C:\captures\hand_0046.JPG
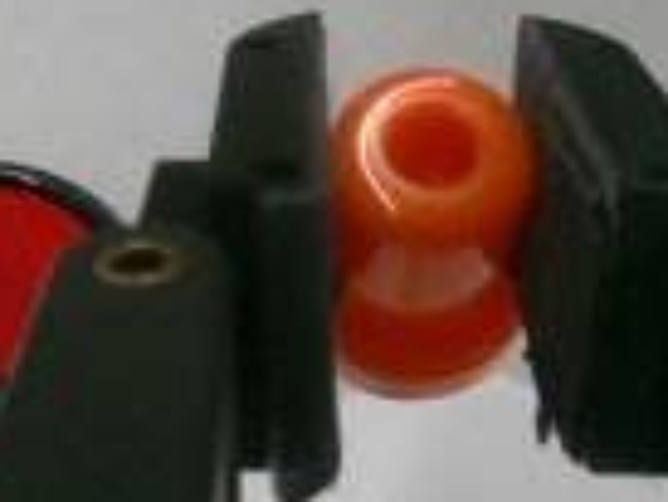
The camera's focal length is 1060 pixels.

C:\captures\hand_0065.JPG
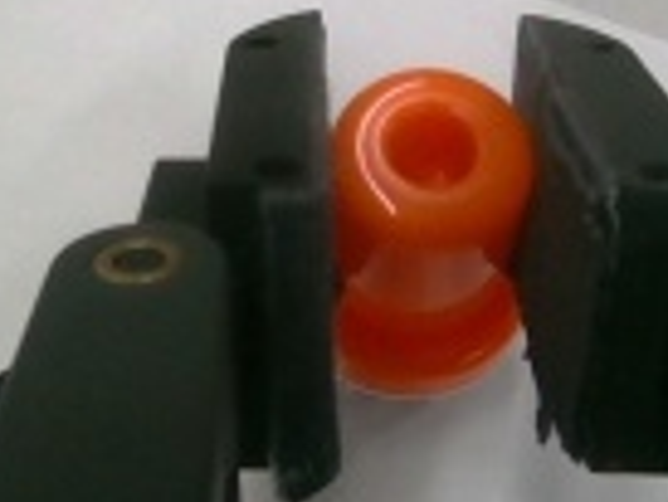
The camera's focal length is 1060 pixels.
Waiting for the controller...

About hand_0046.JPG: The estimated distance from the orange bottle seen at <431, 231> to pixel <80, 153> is 158 mm.
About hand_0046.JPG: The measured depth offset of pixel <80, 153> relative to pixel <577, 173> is 152 mm.
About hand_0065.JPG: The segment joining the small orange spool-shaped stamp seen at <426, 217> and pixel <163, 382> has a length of 39 mm.
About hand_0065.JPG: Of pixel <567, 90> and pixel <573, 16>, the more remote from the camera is pixel <573, 16>.
